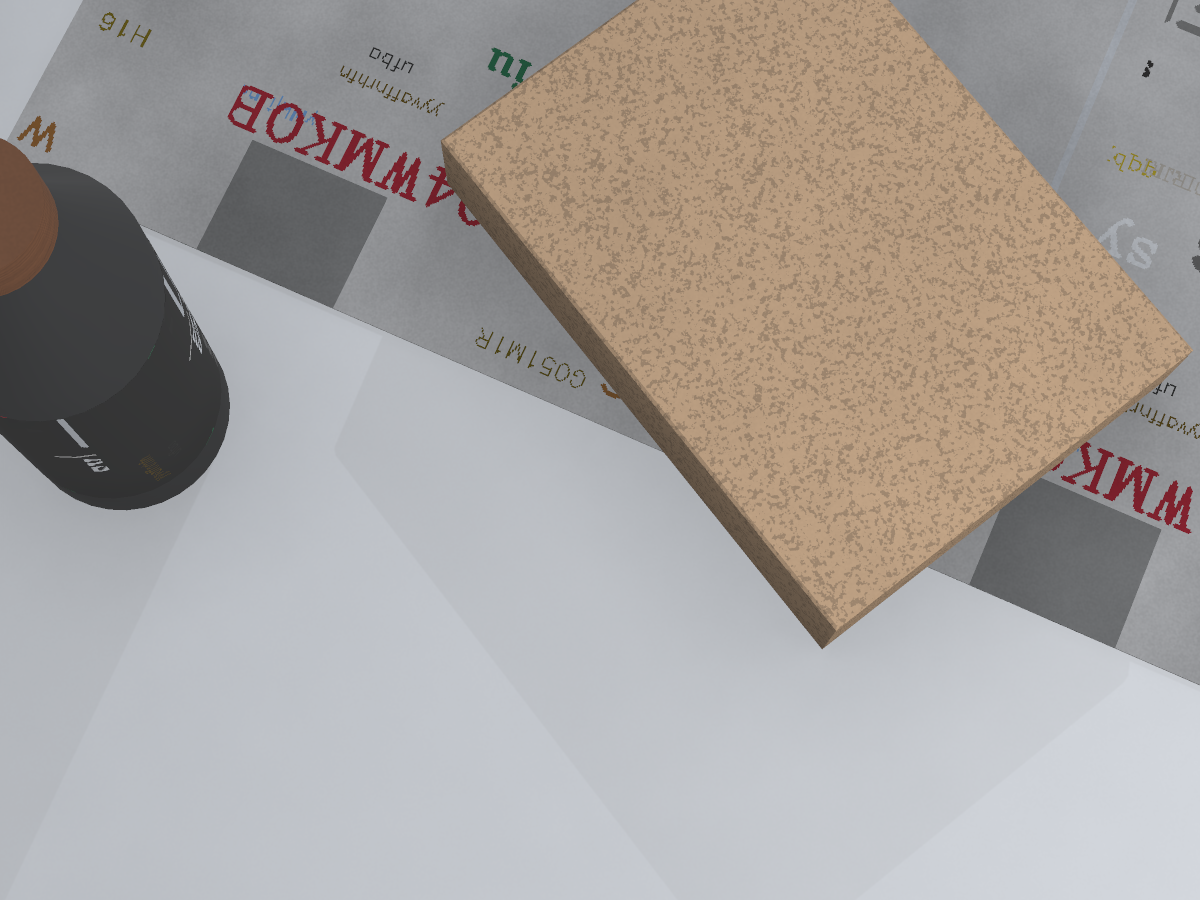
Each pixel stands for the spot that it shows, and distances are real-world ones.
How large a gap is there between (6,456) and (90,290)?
5.34 inches

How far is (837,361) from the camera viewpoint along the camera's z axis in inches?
21.57

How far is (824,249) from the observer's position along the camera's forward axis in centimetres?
55.5

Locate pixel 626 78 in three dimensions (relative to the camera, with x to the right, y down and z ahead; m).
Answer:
(0.007, -0.095, 0.565)

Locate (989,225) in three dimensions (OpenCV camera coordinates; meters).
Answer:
(0.099, -0.057, 0.557)

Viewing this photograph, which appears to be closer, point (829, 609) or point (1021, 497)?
point (829, 609)

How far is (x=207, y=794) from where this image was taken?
0.554 metres

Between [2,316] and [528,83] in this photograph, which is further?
[528,83]

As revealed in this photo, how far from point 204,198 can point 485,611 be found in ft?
0.445

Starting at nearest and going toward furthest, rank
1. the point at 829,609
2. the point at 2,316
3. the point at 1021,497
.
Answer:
the point at 2,316 → the point at 829,609 → the point at 1021,497

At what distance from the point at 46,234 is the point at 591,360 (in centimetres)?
18.4

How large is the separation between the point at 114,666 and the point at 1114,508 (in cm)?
26.1

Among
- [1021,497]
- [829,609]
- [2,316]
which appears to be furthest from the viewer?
[1021,497]

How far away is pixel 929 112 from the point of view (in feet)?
1.849

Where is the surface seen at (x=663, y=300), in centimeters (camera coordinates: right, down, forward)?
(1.6, -3.7, 55.1)

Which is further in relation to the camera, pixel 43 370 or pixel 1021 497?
pixel 1021 497

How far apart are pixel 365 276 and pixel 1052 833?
0.752 ft

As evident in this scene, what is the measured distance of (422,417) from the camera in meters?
0.578

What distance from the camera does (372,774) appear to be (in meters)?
0.556

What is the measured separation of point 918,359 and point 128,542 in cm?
20.8

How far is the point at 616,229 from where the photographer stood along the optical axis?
0.555 metres

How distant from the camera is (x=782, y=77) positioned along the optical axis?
22.26 inches

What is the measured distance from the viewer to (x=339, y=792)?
0.555 m
